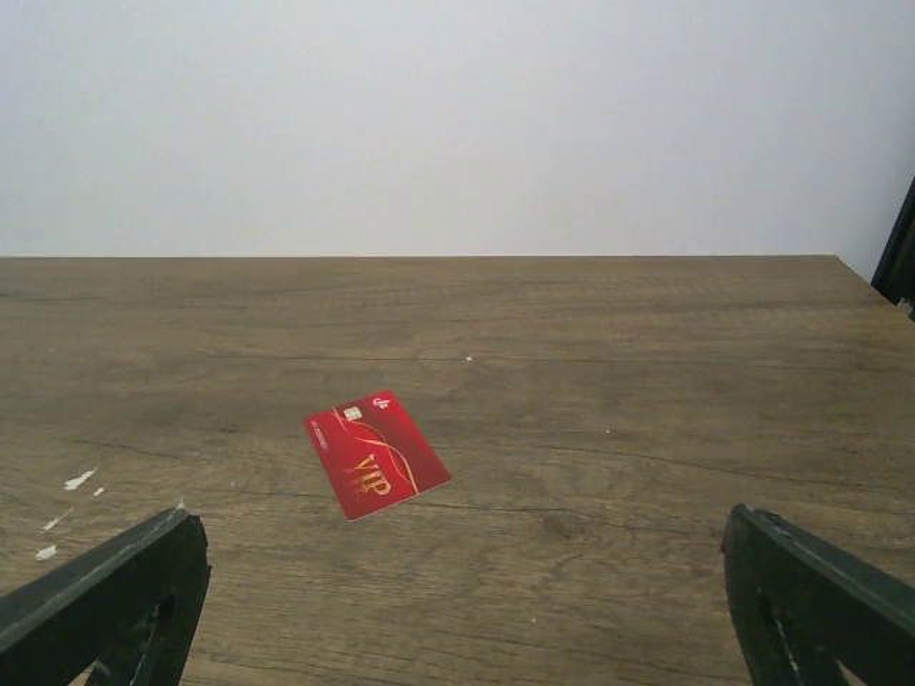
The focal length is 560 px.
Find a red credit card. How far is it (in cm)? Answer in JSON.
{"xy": [379, 463], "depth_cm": 28.7}
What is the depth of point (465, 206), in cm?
48.4
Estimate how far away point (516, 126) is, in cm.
44.5
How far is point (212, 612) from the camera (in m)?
0.219
